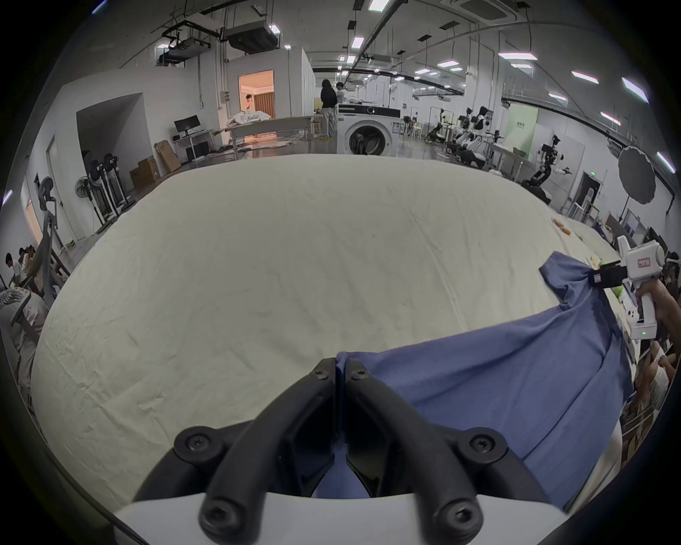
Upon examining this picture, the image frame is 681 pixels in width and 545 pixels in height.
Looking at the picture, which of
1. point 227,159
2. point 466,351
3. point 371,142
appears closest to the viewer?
point 466,351

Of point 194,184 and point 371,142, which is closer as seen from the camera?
point 194,184

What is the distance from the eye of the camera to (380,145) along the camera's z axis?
5.605 feet

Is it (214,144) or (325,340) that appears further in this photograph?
(214,144)

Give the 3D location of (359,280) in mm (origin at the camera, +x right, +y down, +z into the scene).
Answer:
(24, 9, 257)

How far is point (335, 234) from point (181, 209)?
448 mm

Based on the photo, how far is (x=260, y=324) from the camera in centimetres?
20.6

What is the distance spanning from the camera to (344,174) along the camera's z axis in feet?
1.829

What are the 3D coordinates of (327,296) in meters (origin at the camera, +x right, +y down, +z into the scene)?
(-0.016, 0.028, 0.236)

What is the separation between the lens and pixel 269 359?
0.588ft

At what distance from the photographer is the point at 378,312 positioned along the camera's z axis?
0.731ft

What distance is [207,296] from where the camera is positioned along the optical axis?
0.746 ft

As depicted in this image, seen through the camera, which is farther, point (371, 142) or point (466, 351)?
point (371, 142)

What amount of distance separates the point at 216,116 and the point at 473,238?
685.7 centimetres

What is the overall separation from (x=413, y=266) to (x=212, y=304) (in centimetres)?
27.8

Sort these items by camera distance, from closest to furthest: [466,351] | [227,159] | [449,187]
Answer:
[466,351] < [449,187] < [227,159]

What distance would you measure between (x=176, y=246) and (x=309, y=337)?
0.324 metres

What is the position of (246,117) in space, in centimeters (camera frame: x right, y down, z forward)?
(-88.2, -145.0, 136.5)

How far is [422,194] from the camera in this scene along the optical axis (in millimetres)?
475

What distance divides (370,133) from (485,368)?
2.074 metres

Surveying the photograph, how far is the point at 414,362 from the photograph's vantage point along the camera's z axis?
128 millimetres

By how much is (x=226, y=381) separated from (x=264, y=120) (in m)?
1.957

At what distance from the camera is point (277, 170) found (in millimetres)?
599
